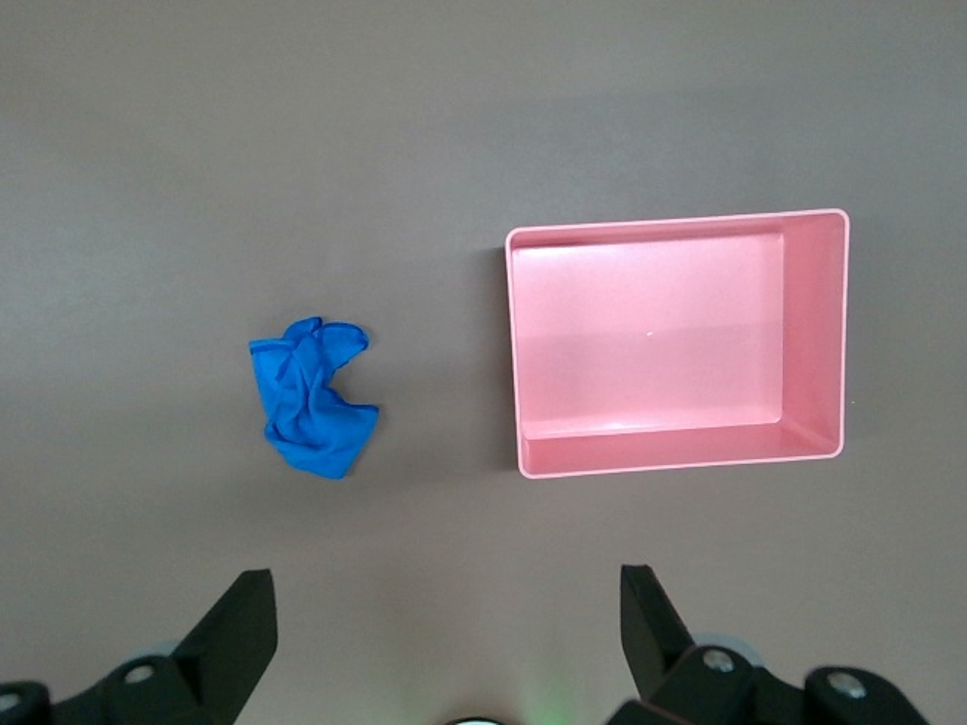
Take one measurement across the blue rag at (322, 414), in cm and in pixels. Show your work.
Real size ≈ 17.9 cm
Opposite edges: (305, 320), (334, 479)
Size in pixels = √((334 - 305)² + (479 - 320)²) = 162 px
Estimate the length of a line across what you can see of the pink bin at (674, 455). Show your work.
Real size ≈ 32.6 cm
Opposite edges: (512, 354), (845, 335)
Size in pixels = √((845 - 512)² + (354 - 335)²) = 334 px
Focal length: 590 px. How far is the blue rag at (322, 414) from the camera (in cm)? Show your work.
Distance from the camera = focal length · real size / size in pixels = 590 · 17.9 / 162 = 65.2 cm
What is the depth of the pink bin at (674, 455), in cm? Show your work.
Distance from the camera = focal length · real size / size in pixels = 590 · 32.6 / 334 = 57.6 cm
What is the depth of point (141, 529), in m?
0.680
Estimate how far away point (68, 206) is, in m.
0.621
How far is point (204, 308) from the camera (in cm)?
64.0
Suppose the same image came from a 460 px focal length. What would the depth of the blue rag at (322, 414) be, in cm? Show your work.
Distance from the camera = focal length · real size / size in pixels = 460 · 17.9 / 162 = 50.8 cm
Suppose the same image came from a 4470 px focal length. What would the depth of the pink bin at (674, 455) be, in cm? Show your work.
Distance from the camera = focal length · real size / size in pixels = 4470 · 32.6 / 334 = 436.3 cm
